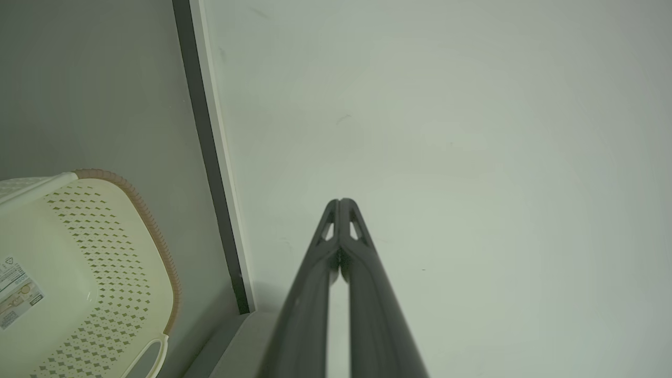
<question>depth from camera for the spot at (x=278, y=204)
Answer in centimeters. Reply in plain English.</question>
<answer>I'd say 65.5 cm.</answer>
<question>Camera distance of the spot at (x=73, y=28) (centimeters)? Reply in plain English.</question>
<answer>Around 34.7 cm.</answer>
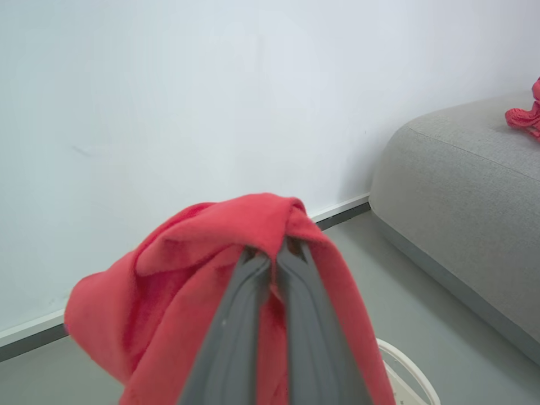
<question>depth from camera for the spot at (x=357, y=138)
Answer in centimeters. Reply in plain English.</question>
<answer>I'd say 67.2 cm.</answer>
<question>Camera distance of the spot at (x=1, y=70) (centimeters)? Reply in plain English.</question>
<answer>Around 31.2 cm.</answer>
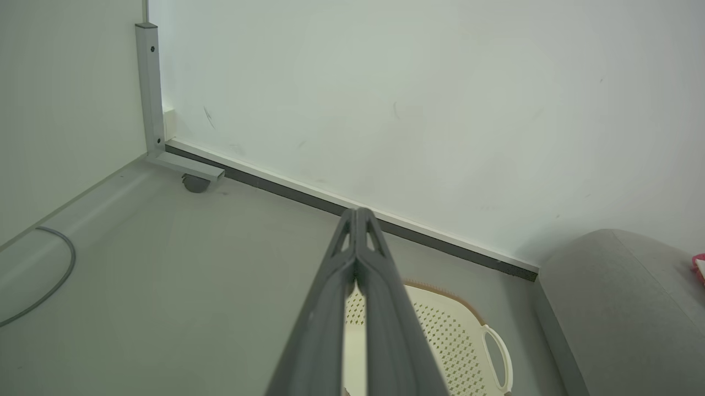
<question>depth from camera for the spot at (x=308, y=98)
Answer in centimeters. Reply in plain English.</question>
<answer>I'd say 62.6 cm.</answer>
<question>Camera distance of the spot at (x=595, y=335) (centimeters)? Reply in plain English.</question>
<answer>Around 52.2 cm.</answer>
